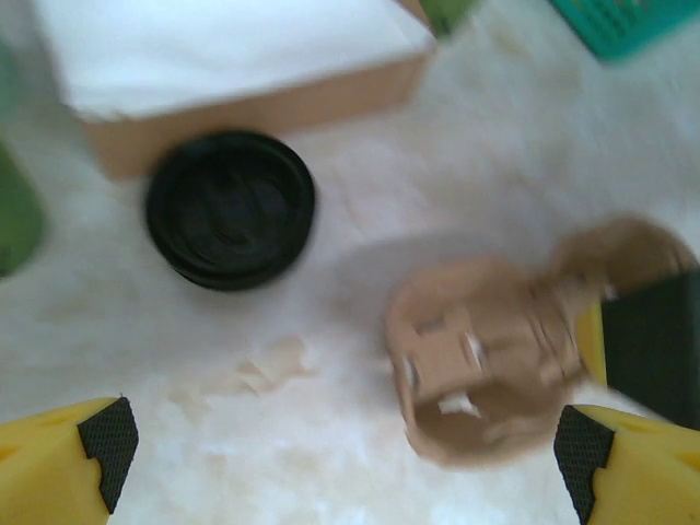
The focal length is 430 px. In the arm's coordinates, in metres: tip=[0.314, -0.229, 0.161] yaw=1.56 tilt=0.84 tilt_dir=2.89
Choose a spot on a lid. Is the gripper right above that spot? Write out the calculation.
Lid: at (232, 194)
Spot straight below the gripper: (273, 424)
Error right in the image ≈ -0.033 m
Error up in the image ≈ 0.121 m
Image right, in the arm's axes = (cos(yaw), sin(yaw)) = (cos(1.56), sin(1.56)) = (0.011, 1.000)
Image up, in the arm's axes = (-sin(yaw), cos(yaw)) = (-1.000, 0.011)
Move = error right × image right + error up × image up = -0.033 × (0.011, 1.000) + 0.121 × (-1.000, 0.011) = (-0.121, -0.032) m
New position = tip + move = (0.314, -0.229) + (-0.121, -0.032) = (0.193, -0.261) m
Length of the move = √((-0.121)² + (-0.032)²) = 0.125 m
Lined up (within 0.02 m)? 0.125 ≥ 0.02, so no
